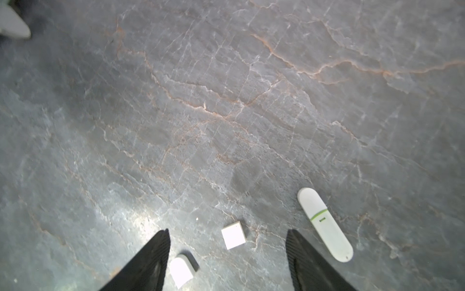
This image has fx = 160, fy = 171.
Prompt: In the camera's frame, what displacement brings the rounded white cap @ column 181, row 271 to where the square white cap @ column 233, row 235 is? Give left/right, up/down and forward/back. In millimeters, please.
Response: right by 47 mm, then up by 31 mm, then back by 0 mm

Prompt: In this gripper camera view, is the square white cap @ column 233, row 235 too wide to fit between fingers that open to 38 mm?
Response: nope

